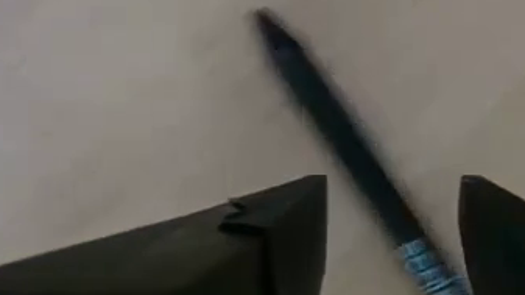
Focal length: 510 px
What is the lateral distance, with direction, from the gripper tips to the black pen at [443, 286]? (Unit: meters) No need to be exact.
0.02 meters to the right, approximately.
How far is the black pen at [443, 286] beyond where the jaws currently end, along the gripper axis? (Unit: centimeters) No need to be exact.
That'd be 1 centimeter.
